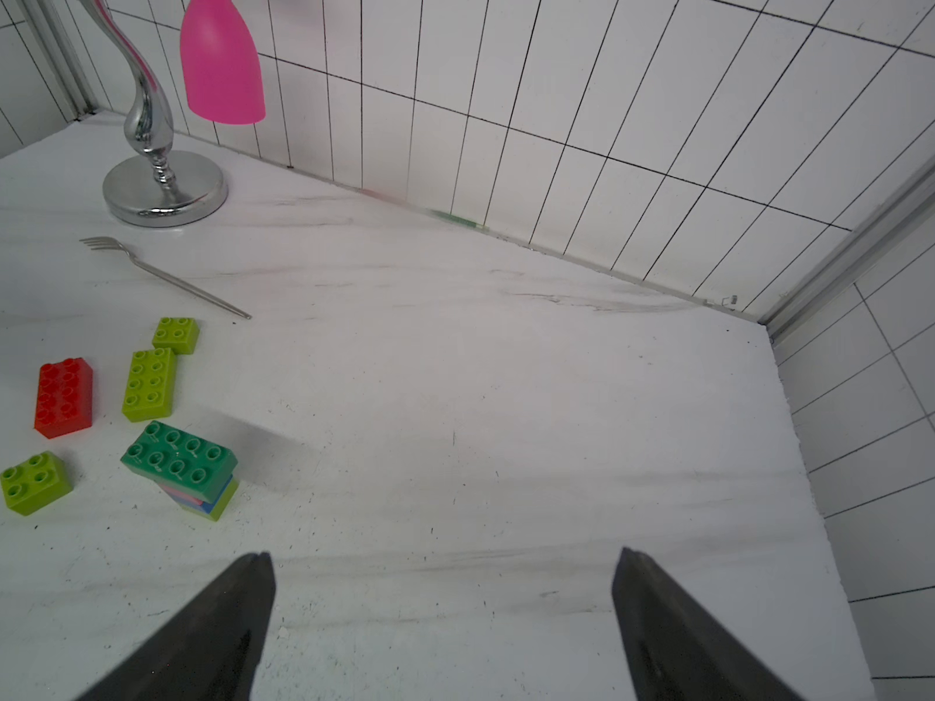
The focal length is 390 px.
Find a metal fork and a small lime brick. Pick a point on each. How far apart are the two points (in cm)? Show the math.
Metal fork: at (101, 242), depth ≈ 47.5 cm
Small lime brick: at (34, 483), depth ≈ 30.0 cm
Gap across the image ≈ 24.0 cm
Depth gap = 47.5 − 30.0 = 17.5 cm
Distance = √(gap across the image² + depth gap²) = √(24.0² + 17.5²) = 29.7 cm
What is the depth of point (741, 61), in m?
0.41
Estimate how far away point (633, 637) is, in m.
0.09
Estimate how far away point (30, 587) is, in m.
0.28
